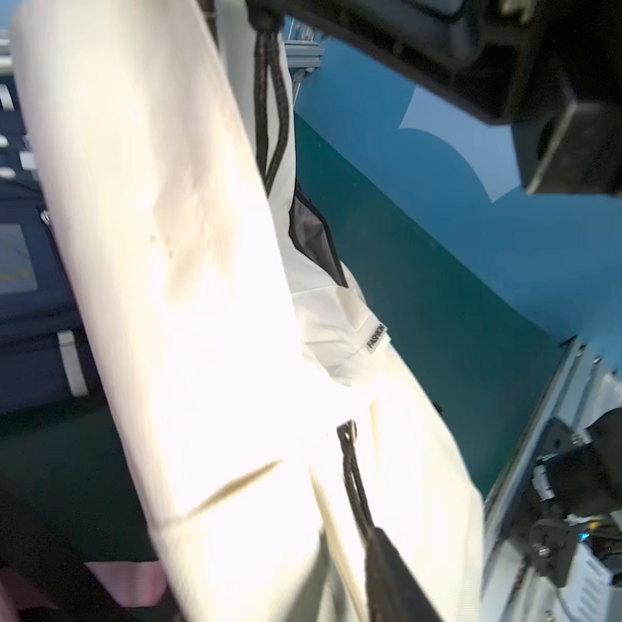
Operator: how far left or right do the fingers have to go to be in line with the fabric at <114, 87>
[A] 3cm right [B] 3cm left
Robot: B
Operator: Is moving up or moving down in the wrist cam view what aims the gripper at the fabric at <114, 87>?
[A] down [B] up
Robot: B
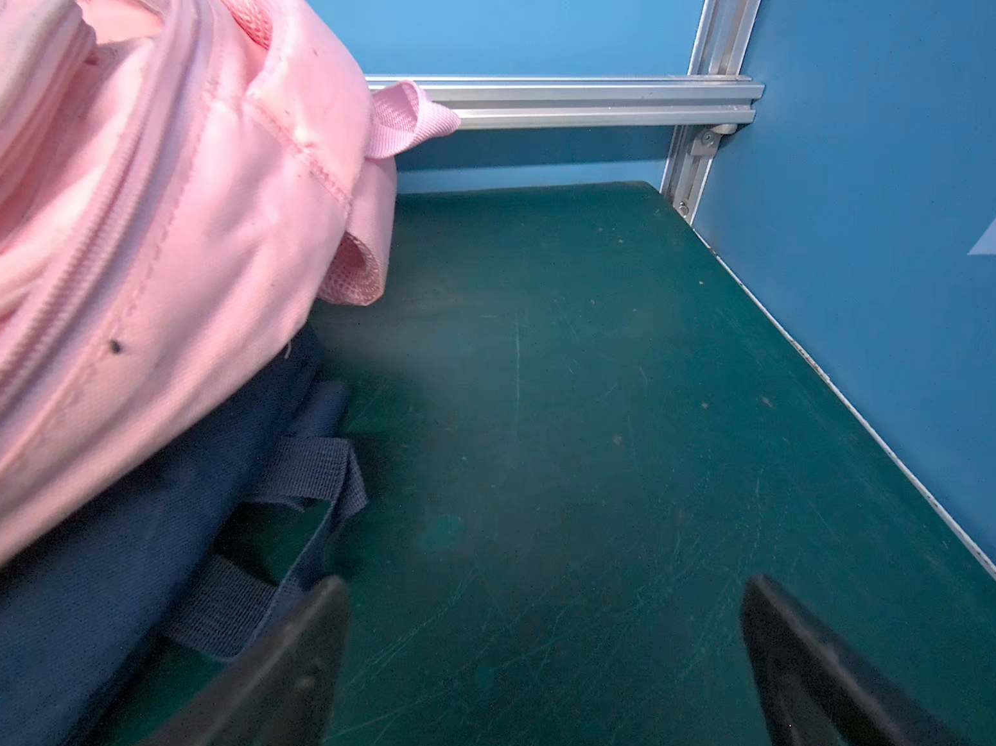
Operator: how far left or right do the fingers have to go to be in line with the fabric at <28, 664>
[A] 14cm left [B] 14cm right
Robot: A
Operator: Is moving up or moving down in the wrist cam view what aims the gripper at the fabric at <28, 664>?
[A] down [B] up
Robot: A
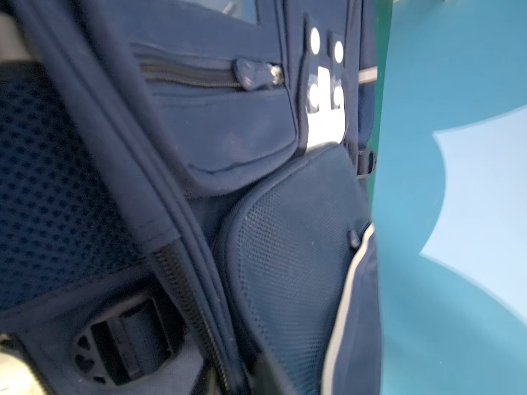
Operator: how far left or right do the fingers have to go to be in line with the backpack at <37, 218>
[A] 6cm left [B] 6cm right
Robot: A
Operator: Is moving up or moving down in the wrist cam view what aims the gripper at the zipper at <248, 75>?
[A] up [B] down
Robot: A
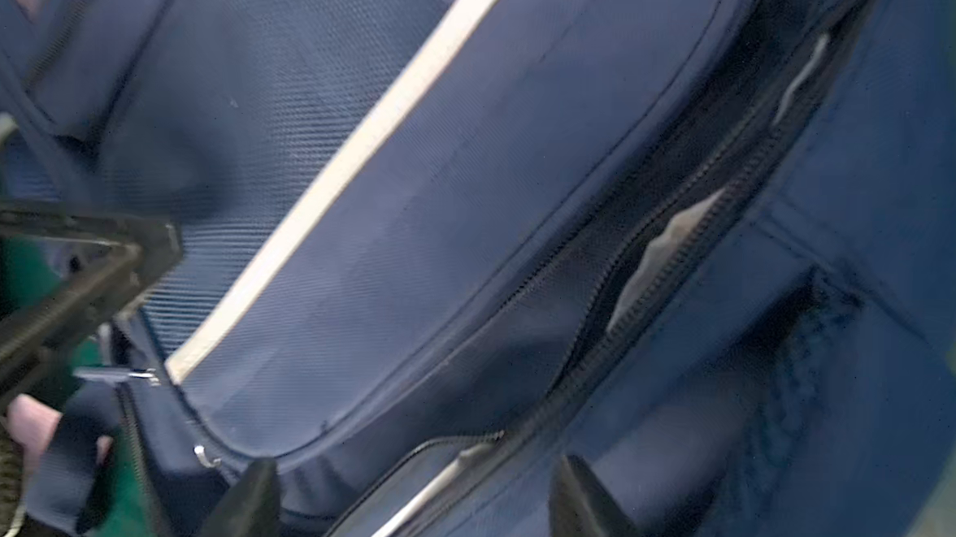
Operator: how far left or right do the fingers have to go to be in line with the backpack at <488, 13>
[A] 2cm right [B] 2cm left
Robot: A
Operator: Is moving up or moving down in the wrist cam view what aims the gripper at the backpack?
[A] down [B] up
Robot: B
